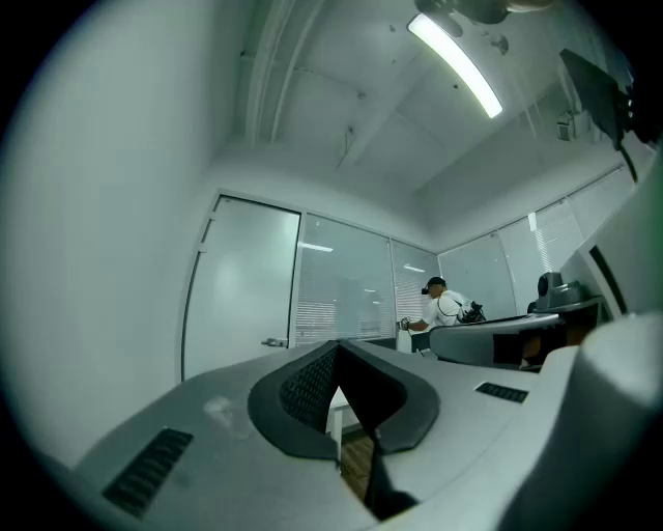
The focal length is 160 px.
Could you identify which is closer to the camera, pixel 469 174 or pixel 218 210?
pixel 218 210

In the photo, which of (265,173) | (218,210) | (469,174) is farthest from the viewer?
(469,174)

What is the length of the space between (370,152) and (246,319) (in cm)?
275.9

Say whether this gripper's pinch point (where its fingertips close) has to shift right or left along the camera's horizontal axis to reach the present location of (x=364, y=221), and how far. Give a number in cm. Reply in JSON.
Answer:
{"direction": "right", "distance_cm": 38.0}

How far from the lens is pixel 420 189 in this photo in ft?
9.61

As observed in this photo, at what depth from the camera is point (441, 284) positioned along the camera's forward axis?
54.04 inches

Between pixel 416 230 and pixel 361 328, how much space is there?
1989 millimetres

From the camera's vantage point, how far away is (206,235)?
3.805 feet

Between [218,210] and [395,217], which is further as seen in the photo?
[395,217]

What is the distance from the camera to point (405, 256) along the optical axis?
2201 millimetres

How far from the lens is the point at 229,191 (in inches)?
51.85

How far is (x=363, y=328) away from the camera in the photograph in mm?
1588

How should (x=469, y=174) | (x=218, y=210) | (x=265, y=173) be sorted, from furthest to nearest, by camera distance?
(x=469, y=174)
(x=265, y=173)
(x=218, y=210)

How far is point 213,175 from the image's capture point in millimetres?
1270

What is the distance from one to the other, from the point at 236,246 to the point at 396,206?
7.862ft

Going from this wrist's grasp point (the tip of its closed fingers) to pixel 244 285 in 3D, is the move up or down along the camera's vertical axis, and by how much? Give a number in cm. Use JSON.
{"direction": "down", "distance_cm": 12.1}

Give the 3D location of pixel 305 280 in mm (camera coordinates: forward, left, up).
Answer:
(1457, 279, -145)

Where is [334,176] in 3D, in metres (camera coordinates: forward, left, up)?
(2.006, 0.008, 1.232)

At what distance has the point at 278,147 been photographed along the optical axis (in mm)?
1731

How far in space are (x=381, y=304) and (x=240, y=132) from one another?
2894 mm

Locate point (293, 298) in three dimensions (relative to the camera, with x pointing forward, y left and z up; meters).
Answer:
(1.360, 0.367, -0.295)

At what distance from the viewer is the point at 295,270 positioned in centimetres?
144.2

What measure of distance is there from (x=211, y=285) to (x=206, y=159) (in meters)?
1.31

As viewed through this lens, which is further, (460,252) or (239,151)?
(460,252)

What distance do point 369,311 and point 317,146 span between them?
245.1 cm

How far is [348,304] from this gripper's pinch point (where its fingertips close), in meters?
1.53

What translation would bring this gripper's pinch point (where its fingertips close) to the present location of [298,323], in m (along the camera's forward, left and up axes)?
(1.217, 0.326, -0.462)
